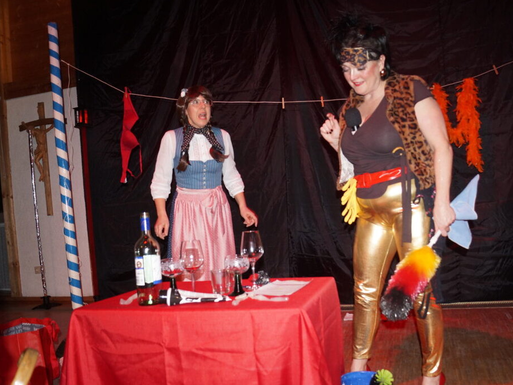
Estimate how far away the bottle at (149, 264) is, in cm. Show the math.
Edges: (144, 212), (150, 305)
Physical size ≈ 30.5 cm
Size in the image = √((150 − 144)² + (305 − 212)²) = 93 px
Focal length ≈ 460 px
Distance from the camera = focal length × physical size / size in the image = 460 × 30.5 / 93 = 150.9 cm
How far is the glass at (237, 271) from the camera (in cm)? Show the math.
Edges: (235, 255), (242, 294)
Physical size ≈ 13.0 cm
Size in the image = √((242 − 235)² + (294 − 255)²) = 40 px
Distance from the camera = focal length × physical size / size in the image = 460 × 13.0 / 40 = 149.5 cm
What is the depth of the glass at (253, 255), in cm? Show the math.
Edges: (252, 229), (252, 288)
Physical size ≈ 20.4 cm
Size in the image = 288 − 229 = 59 px
Distance from the camera = focal length × physical size / size in the image = 460 × 20.4 / 59 = 159.1 cm
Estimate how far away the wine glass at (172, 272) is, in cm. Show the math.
Edges: (172, 258), (172, 289)
Physical size ≈ 10.7 cm
Size in the image = 289 − 258 = 31 px
Distance from the camera = focal length × physical size / size in the image = 460 × 10.7 / 31 = 158.8 cm
